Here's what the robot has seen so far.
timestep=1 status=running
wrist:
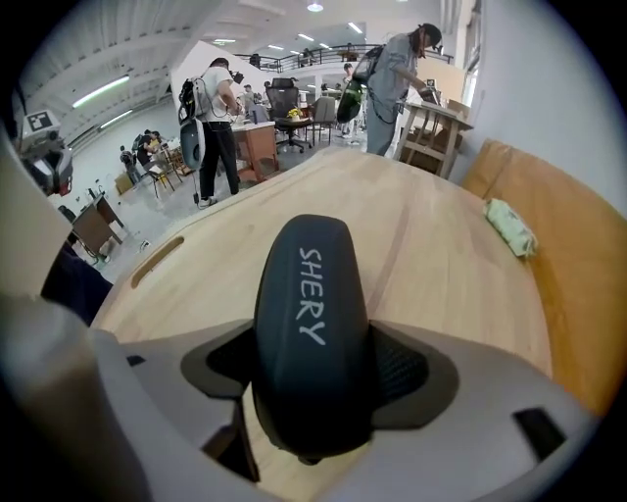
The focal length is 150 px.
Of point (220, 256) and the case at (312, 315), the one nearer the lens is the case at (312, 315).
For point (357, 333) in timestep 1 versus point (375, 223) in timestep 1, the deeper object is point (375, 223) in timestep 1.
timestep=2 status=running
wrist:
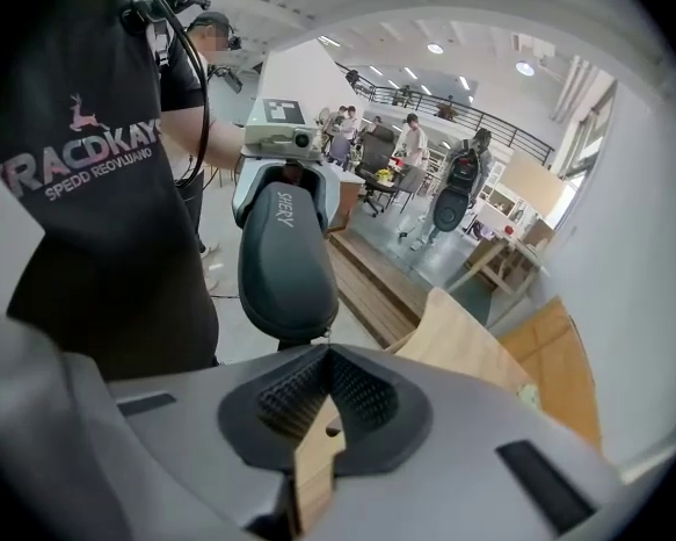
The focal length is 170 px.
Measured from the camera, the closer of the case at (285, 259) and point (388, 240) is the case at (285, 259).
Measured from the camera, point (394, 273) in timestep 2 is 1675 millimetres away.
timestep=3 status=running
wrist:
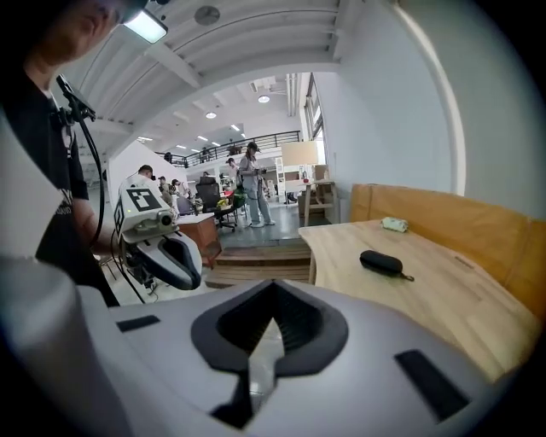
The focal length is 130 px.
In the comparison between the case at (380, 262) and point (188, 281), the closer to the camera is point (188, 281).
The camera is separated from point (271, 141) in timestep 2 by 170 millimetres.
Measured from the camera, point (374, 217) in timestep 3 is 1048 millimetres away.
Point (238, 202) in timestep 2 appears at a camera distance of 137 millimetres.
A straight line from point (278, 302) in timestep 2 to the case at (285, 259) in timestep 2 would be 25 millimetres long.
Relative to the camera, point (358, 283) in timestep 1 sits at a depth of 100 millimetres.
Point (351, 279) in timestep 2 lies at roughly 1615 millimetres from the camera.
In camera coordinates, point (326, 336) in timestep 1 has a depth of 69 millimetres.
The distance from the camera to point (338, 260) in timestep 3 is 494 millimetres.
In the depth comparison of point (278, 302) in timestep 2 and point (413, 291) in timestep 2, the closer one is point (278, 302) in timestep 2.
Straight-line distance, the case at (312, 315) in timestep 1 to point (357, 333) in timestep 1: 30 millimetres.
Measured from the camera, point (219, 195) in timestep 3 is 2589 millimetres away.
